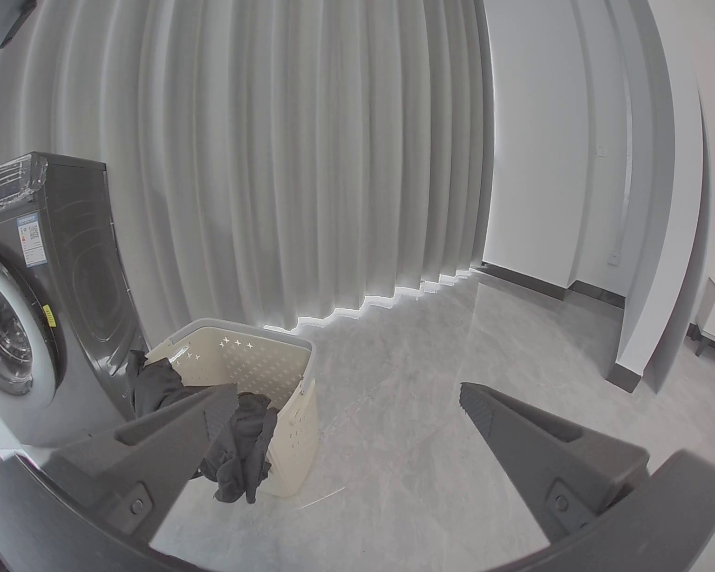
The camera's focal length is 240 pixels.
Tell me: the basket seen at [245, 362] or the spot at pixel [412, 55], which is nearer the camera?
the basket seen at [245, 362]
